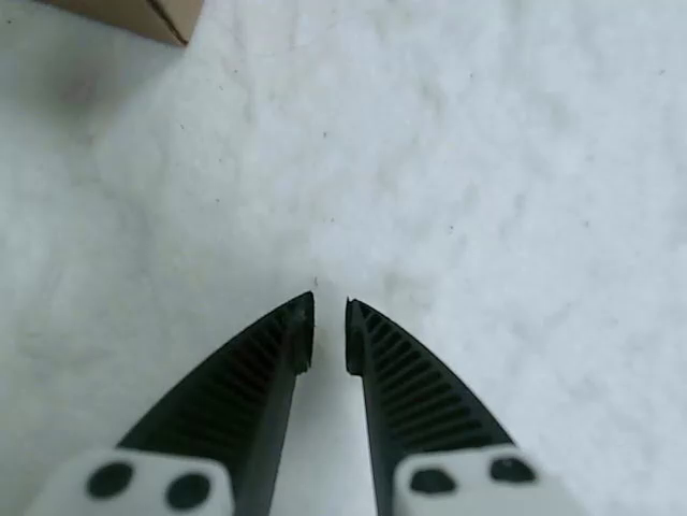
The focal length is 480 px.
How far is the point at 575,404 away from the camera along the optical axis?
18.3 centimetres

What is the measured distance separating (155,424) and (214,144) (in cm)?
10.6

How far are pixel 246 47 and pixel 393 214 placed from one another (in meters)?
0.078

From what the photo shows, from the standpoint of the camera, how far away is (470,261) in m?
0.185

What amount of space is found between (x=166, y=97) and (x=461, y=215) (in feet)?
0.373

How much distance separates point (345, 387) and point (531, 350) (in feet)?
0.237

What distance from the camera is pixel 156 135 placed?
16.6 centimetres

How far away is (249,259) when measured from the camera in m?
0.173

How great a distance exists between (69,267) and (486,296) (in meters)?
0.147

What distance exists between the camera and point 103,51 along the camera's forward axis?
162mm

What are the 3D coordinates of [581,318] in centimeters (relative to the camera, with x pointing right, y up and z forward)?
(8.7, -2.3, 18.4)

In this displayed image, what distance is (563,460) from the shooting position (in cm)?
18.2

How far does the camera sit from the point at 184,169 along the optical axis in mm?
168

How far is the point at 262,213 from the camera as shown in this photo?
174 millimetres

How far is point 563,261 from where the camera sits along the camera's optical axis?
7.29 inches

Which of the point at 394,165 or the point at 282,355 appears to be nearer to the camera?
the point at 282,355

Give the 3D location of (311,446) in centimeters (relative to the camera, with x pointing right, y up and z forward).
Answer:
(-1.5, -6.7, 17.2)

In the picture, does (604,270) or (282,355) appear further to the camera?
(604,270)

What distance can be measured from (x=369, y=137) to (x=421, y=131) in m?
0.021

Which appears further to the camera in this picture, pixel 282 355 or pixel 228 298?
pixel 228 298

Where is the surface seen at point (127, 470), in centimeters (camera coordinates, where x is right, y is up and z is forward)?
(-3.5, -3.3, 7.6)
